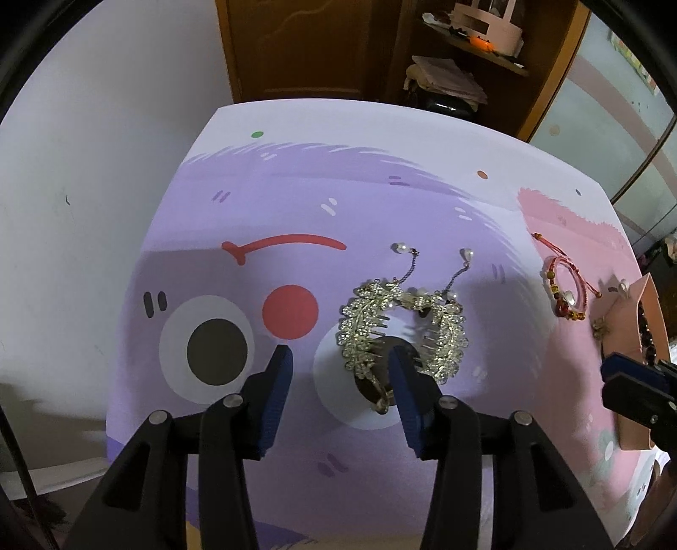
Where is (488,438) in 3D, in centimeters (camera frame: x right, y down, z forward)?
(4.8, 4.8, 6.2)

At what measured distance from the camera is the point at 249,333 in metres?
0.147

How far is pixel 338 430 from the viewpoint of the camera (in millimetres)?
127

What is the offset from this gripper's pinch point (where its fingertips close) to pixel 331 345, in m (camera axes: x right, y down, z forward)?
(-0.003, -0.002, 0.016)

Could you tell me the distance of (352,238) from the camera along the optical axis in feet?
0.577

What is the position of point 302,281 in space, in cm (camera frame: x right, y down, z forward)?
(-2.1, -0.4, 16.2)

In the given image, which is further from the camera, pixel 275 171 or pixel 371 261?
pixel 275 171

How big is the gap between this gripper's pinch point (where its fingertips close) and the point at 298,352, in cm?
2.6

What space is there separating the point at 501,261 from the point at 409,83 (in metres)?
1.297

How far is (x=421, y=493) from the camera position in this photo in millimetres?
112

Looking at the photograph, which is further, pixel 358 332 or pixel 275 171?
pixel 275 171

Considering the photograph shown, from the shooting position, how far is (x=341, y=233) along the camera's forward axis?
0.177 meters

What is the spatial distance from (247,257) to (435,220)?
14.1 centimetres

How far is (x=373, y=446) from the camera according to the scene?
124 mm

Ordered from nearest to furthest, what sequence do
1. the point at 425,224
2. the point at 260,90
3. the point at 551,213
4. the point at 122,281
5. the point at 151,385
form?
the point at 151,385 → the point at 425,224 → the point at 551,213 → the point at 122,281 → the point at 260,90

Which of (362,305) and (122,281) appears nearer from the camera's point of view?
(362,305)

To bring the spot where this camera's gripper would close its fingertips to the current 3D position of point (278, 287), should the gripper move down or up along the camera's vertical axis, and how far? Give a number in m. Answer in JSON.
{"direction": "up", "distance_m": 0.035}

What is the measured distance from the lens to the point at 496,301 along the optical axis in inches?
6.39

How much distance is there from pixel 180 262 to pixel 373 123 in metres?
0.231

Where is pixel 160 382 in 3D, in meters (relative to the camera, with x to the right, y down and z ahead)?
(-0.112, 0.060, 0.129)

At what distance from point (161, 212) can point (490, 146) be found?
36.1 cm

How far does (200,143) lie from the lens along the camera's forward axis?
218 millimetres

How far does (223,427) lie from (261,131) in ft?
0.858

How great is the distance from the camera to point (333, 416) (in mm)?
131

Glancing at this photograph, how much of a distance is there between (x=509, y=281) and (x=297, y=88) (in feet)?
4.890

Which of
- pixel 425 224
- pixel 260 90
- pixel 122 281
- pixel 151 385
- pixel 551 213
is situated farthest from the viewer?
pixel 260 90

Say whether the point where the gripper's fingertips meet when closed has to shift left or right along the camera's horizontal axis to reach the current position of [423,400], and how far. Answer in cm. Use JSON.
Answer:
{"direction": "right", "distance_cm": 3.0}
